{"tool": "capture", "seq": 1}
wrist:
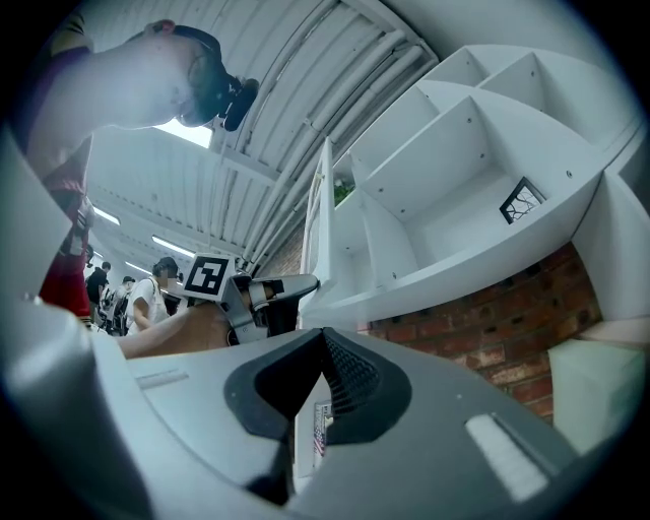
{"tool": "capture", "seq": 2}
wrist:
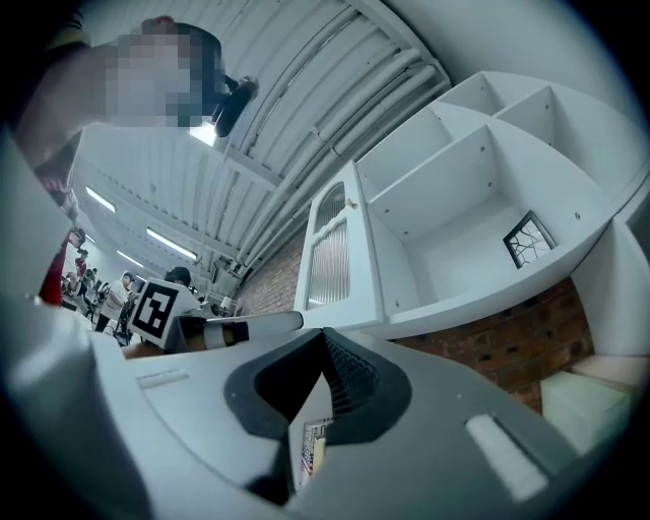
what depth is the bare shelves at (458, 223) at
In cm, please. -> about 40.7 cm
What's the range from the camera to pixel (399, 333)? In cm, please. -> about 35.1 cm
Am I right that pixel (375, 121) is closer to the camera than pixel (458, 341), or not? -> no
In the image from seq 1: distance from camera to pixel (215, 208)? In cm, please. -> about 209.6 cm
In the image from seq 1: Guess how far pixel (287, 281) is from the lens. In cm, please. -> about 21.2 cm
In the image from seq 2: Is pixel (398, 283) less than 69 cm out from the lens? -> yes
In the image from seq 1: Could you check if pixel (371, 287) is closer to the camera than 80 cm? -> yes
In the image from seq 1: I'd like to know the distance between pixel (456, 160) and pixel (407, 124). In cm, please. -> about 31.5 cm
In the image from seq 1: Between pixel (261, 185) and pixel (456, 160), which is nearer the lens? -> pixel (456, 160)
